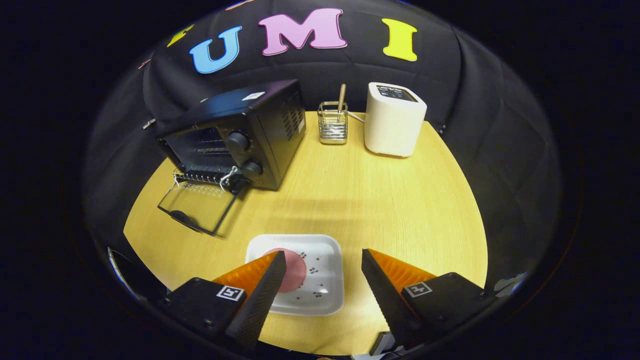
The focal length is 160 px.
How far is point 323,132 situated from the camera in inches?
16.34

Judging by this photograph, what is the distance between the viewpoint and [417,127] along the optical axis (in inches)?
11.76

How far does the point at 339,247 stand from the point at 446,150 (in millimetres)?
457

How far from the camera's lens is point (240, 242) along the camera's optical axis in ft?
0.849

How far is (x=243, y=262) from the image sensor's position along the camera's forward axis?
23.4cm

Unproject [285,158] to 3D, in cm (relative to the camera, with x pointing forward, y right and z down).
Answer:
(33.2, -8.2, -6.8)

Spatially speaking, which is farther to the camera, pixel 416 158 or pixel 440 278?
pixel 416 158

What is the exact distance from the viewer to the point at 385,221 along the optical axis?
0.273m

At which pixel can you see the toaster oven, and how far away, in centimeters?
[240, 135], 20.6 centimeters

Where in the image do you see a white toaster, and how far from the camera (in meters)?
(394, 119), 0.294 meters

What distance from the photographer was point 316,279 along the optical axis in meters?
0.213

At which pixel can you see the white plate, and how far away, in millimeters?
[320,280], 211 millimeters

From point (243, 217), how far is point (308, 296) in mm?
209

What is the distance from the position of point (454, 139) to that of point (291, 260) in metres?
0.993

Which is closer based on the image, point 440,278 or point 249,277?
point 440,278

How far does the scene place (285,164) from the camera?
0.334 metres

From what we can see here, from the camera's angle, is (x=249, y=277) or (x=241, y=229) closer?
(x=249, y=277)

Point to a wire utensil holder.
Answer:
(333, 122)

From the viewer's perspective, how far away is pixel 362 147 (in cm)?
40.6

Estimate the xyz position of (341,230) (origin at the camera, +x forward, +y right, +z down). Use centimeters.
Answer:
(26.9, 3.0, 8.5)

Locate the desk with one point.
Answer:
(380, 200)

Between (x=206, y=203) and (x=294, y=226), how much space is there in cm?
23.7
